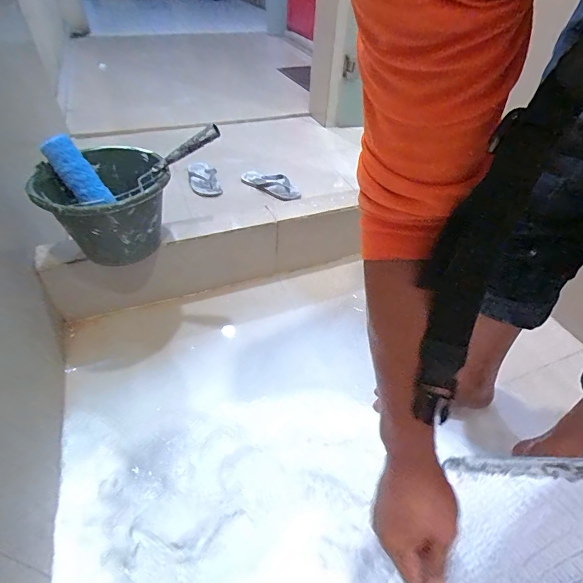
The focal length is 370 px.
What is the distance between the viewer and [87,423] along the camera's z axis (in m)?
0.670

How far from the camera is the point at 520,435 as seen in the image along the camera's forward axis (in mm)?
741

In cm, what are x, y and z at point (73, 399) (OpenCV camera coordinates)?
(-40.7, 20.3, 70.1)

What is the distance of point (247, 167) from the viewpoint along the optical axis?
140.2 cm

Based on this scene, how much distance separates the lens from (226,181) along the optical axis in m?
1.290

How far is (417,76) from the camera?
0.782 feet

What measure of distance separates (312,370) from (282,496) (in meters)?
0.258

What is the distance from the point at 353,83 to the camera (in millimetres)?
1588

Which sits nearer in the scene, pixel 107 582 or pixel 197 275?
pixel 107 582

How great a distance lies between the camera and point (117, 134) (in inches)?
59.73

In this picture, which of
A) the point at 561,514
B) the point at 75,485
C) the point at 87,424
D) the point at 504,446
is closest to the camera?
the point at 561,514

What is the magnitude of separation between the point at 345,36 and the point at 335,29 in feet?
0.166

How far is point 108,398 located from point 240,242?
0.434 metres

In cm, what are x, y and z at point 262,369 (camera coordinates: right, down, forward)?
(-6.2, 16.7, 80.2)

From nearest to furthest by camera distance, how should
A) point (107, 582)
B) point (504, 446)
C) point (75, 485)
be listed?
point (107, 582) < point (75, 485) < point (504, 446)

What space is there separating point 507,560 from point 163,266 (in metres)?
0.784

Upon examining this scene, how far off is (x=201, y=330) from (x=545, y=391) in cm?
75.2

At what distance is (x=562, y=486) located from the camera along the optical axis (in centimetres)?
45.3

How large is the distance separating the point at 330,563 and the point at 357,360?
374 millimetres

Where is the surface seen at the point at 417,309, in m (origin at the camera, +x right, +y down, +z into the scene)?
(0.114, 0.016, 0.340)

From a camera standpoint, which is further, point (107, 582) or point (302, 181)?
point (302, 181)

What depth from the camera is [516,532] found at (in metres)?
0.456

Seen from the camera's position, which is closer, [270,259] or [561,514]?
[561,514]
